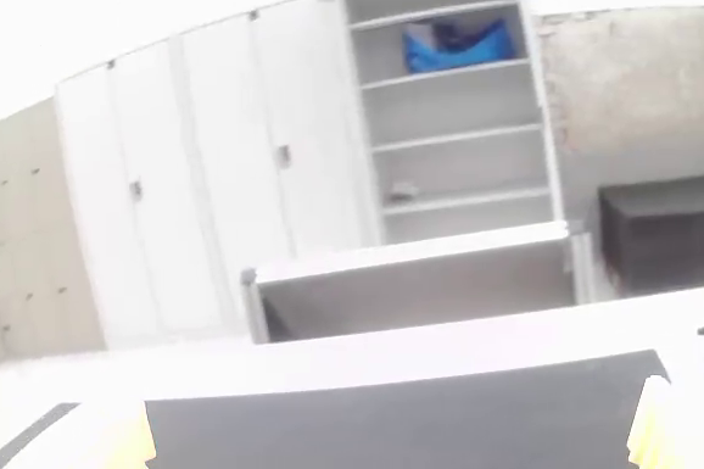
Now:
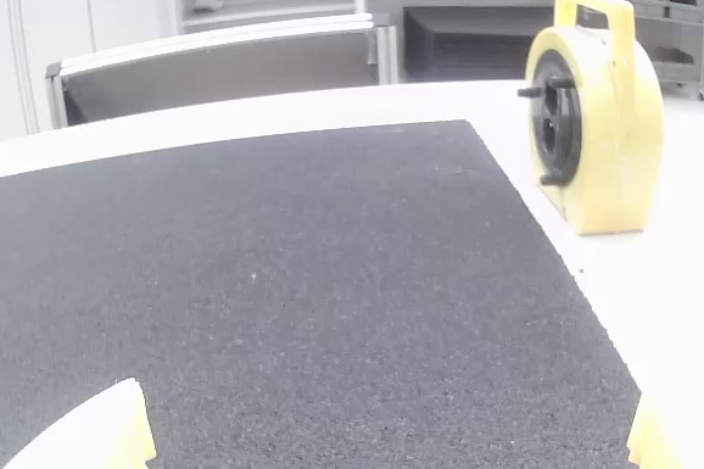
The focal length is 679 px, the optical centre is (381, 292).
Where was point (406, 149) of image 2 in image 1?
[598, 388]
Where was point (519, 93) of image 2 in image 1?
[698, 331]
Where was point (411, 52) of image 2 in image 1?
[607, 235]
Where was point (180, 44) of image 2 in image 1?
[379, 256]
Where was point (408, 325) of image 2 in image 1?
out of view
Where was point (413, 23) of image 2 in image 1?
[608, 206]
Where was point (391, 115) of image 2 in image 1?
[586, 345]
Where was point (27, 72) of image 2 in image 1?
[219, 254]
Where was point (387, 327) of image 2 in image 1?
out of view
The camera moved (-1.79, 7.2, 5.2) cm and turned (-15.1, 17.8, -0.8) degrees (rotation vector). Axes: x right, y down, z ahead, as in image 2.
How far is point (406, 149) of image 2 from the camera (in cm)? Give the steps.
Same point in image 1: (598, 388)
Lens distortion: too large to triangulate
Depth by eye ≈ 77.5 cm
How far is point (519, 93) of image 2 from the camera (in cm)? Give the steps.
Same point in image 1: (698, 331)
Lens distortion: too large to triangulate
Depth by eye ≈ 68.2 cm
